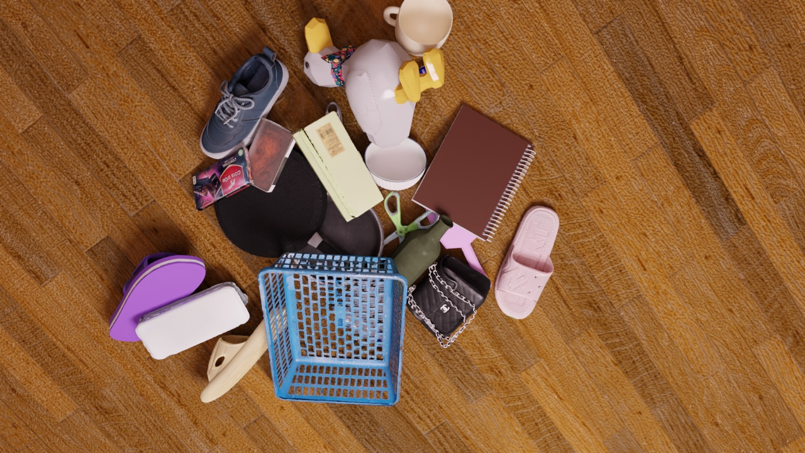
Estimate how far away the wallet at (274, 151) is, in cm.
107.9
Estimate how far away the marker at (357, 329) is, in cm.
120.5
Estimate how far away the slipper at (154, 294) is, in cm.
114.8
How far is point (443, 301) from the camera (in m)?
1.072
